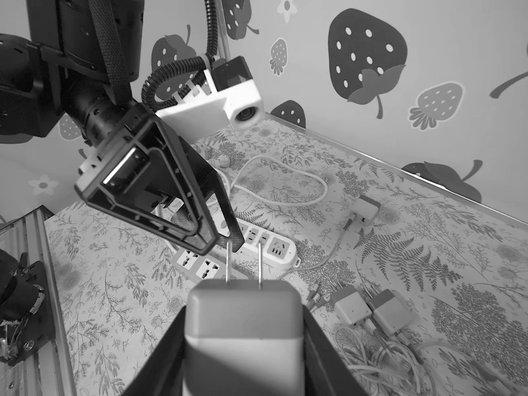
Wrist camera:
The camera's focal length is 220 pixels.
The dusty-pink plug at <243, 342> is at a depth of 7 cm.
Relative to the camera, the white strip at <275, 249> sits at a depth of 42 cm.
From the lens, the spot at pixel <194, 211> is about 13 cm away.
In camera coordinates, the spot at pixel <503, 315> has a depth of 35 cm.
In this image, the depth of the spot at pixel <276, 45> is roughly 63 cm.
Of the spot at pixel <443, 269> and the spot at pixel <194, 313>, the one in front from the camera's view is the spot at pixel <194, 313>.
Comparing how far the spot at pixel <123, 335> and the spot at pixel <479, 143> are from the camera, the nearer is the spot at pixel <123, 335>.
